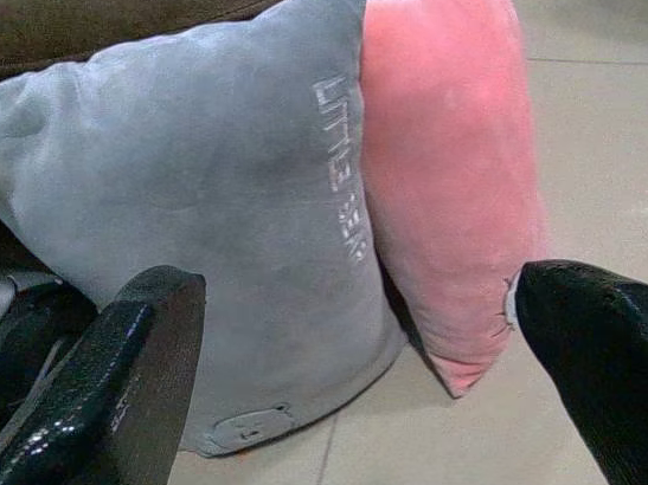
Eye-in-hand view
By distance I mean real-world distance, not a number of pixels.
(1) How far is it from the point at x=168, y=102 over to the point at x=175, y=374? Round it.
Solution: about 0.20 metres
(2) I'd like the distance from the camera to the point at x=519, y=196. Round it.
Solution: about 0.42 metres
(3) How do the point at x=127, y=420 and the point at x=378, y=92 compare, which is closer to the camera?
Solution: the point at x=127, y=420
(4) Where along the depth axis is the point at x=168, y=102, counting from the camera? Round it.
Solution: about 0.25 metres
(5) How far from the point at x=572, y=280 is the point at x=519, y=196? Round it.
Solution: about 0.36 metres
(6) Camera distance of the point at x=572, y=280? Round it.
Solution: about 0.08 metres
